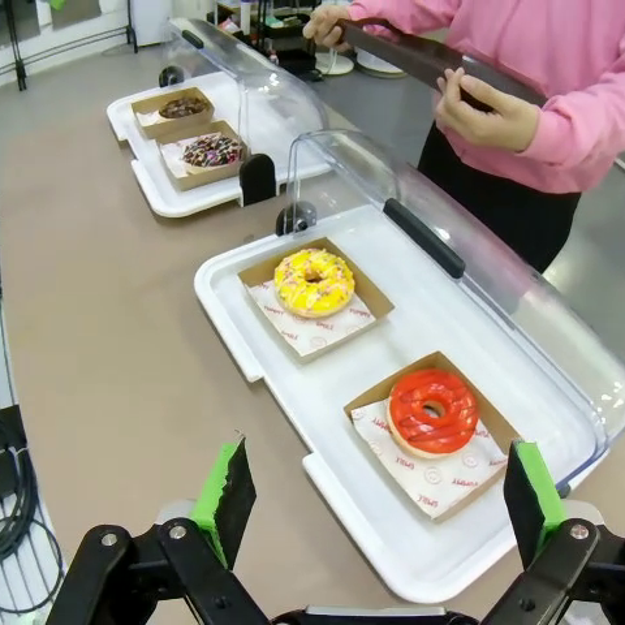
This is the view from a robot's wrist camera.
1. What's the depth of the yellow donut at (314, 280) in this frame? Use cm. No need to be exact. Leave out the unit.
57
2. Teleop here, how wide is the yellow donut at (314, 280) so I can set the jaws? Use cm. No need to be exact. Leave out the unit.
9
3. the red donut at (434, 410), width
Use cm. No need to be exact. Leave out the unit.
9
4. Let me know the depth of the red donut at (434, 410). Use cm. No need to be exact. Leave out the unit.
47
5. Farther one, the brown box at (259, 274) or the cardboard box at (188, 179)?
cardboard box
